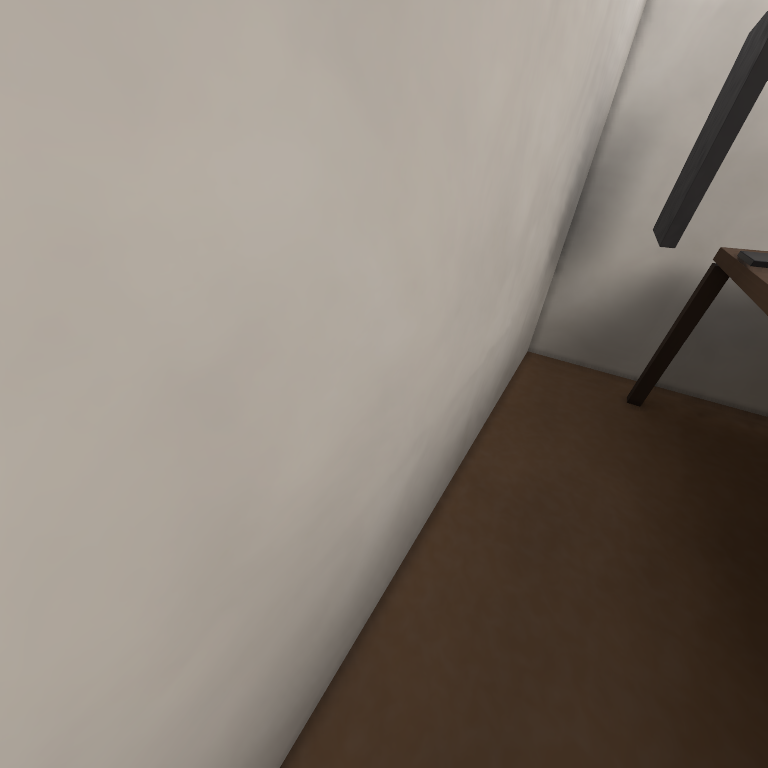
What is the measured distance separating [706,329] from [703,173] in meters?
1.003

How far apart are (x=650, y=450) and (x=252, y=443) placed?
5.502 feet

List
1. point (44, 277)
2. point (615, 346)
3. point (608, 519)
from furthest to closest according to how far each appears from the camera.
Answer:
point (615, 346) → point (608, 519) → point (44, 277)

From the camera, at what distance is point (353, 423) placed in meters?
0.361

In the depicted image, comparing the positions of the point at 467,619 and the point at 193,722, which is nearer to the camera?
the point at 193,722

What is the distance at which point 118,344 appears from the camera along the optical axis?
143 mm

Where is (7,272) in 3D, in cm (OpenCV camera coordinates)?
(-14.1, -4.2, 10.9)

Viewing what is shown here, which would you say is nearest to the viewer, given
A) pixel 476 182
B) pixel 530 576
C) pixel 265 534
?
pixel 265 534

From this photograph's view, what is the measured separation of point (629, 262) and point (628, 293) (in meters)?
0.160

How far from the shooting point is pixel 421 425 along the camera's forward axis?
1.944 feet

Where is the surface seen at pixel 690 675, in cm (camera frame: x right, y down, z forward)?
(74.6, 70.9, 70.4)

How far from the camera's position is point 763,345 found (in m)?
1.357

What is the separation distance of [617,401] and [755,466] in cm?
52.2

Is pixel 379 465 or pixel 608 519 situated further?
pixel 608 519

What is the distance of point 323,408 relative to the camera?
0.299m

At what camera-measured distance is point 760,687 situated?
2.257ft

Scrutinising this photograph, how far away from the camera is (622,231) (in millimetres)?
1444

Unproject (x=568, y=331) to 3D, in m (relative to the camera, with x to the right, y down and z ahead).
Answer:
(1.146, -0.326, 1.796)

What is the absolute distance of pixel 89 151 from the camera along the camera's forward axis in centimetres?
11.5

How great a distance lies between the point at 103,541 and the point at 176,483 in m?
0.043

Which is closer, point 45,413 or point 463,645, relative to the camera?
point 45,413

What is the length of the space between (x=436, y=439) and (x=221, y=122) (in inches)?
26.94

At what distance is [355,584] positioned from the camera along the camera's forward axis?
1.939ft
